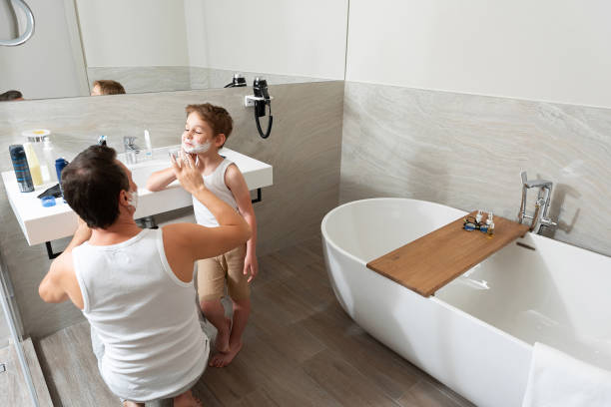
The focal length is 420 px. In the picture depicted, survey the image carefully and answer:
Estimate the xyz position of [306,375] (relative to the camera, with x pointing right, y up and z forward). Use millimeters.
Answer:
(7, -789, 1907)

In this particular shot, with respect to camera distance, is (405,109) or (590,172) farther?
(405,109)

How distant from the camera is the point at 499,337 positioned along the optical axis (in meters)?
1.42

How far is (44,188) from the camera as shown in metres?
1.70

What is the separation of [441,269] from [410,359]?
429 millimetres

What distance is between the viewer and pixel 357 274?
186 cm

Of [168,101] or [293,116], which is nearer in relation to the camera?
[168,101]

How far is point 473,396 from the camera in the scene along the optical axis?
1606 millimetres

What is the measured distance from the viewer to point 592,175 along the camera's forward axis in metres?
1.94

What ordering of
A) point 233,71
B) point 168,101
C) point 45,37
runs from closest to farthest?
point 45,37 → point 168,101 → point 233,71

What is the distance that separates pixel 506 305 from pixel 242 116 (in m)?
1.78

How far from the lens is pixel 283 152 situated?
274cm

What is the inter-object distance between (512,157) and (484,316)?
2.77ft

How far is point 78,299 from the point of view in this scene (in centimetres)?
107

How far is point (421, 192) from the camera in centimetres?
266

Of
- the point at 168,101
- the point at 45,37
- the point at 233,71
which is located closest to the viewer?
the point at 45,37

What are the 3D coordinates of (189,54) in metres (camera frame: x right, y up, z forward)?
(-0.64, 0.82, 2.28)

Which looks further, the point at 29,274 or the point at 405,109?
the point at 405,109

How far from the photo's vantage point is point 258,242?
288 cm

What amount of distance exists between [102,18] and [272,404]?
190cm

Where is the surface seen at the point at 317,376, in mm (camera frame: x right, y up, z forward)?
(57, -792, 1903)

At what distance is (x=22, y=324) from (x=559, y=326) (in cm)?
261

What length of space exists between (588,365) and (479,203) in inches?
49.1
